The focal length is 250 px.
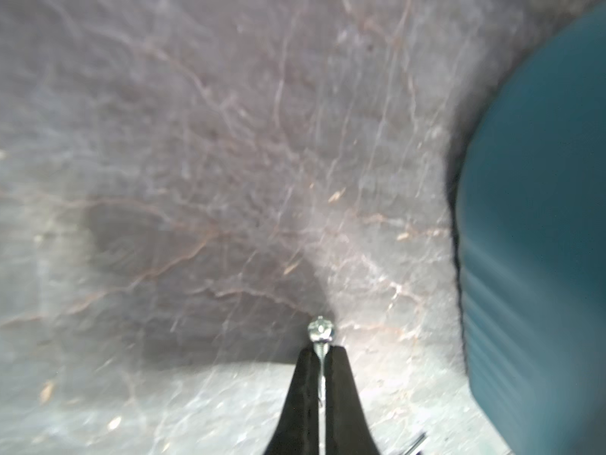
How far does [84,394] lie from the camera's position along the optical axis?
0.232 feet

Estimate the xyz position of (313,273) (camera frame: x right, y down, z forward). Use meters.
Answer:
(0.004, 0.013, 0.080)

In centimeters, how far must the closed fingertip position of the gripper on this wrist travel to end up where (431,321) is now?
6.1

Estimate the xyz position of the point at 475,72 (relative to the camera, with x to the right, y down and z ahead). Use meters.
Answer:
(0.049, -0.041, 0.067)

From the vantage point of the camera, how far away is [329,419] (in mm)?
66

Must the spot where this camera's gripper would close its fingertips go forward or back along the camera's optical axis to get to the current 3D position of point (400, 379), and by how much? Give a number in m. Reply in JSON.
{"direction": "forward", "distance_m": 0.039}

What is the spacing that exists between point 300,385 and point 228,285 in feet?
0.112

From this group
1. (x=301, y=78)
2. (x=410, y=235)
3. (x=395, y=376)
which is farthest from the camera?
(x=395, y=376)

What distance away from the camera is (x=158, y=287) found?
6.4 cm

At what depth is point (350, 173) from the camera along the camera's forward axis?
0.068 metres

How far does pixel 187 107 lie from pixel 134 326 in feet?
0.170

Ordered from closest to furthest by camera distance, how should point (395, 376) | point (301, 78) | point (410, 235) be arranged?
point (301, 78)
point (410, 235)
point (395, 376)

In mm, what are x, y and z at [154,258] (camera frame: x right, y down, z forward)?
(-34, 6, 61)

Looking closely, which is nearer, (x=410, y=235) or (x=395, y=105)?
(x=395, y=105)

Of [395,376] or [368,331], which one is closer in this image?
[368,331]

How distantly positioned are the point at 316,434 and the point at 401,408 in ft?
0.360

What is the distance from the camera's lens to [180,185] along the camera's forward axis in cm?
5.5

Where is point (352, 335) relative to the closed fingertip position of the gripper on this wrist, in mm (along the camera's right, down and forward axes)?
(14, -7, 6)

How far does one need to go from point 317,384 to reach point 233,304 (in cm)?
3.6

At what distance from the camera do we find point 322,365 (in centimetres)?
9.2

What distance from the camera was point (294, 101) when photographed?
5.5 centimetres

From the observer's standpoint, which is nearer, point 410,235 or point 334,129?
point 334,129

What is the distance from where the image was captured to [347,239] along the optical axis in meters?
0.078

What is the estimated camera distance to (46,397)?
0.067 metres

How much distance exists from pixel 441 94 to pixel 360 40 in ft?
0.095

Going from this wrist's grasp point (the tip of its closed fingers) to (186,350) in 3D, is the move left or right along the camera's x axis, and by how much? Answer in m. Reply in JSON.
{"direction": "left", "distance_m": 0.039}
